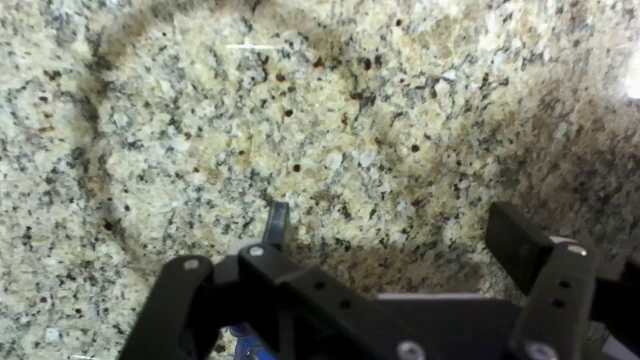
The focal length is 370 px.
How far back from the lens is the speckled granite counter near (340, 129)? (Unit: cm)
Around 21.9 cm.
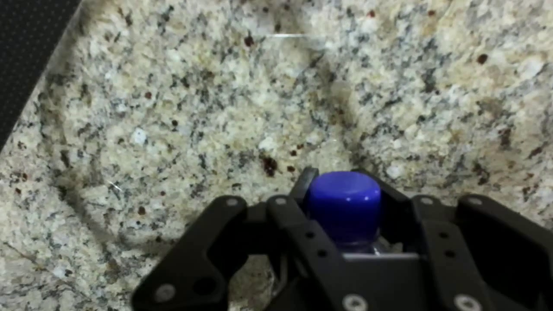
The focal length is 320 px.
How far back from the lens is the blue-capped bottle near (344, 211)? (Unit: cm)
Around 12.4 cm.
